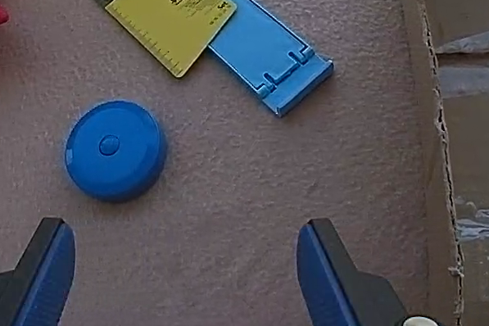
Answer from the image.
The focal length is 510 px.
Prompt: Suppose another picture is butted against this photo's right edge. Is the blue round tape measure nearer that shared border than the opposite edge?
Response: no

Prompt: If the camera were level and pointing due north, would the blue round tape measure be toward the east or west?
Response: west

